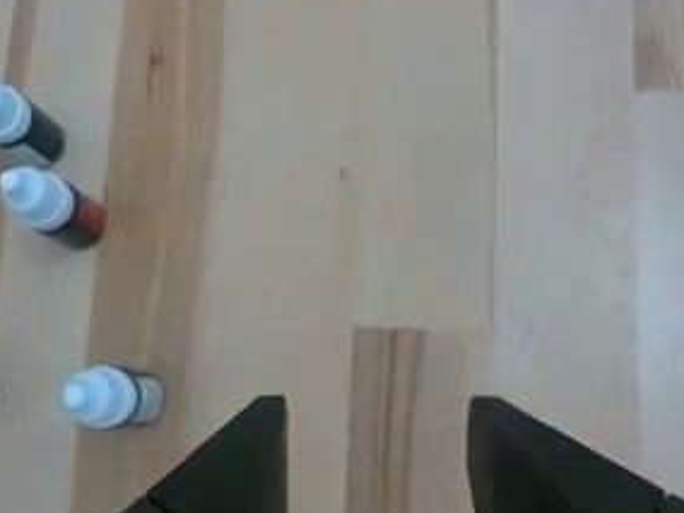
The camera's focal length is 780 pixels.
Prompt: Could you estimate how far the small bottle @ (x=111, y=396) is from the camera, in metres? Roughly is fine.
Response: 0.22 metres

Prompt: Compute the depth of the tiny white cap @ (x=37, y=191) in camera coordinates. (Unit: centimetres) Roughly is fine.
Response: 23 centimetres

